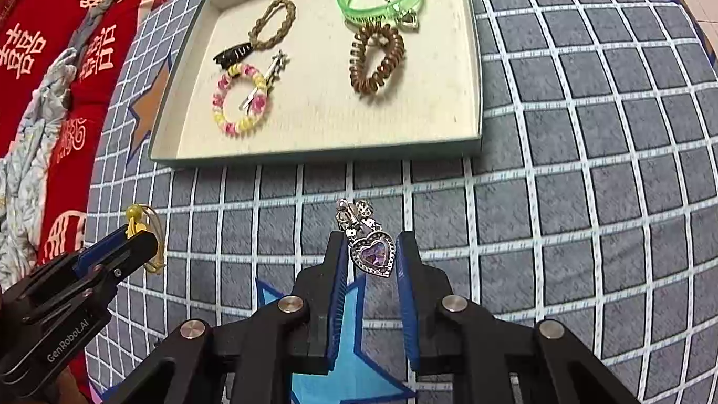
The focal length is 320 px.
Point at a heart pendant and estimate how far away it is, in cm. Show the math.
Position in the image: (373, 252)
Opposite edges: (366, 271), (378, 230)
Size in the image = sqrt((378 - 366)^2 + (271 - 230)^2) = 43 px
Actual size ≈ 1.8 cm
Depth = focal length * actual size / size in the image = 320 * 1.8 / 43 = 13.4 cm
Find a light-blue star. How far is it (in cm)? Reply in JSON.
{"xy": [356, 380], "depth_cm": 17.6}
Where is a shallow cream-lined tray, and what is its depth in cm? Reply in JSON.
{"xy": [426, 112], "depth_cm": 21.3}
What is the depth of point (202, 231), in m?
0.249
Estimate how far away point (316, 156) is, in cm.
20.6
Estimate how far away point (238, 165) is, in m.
0.247
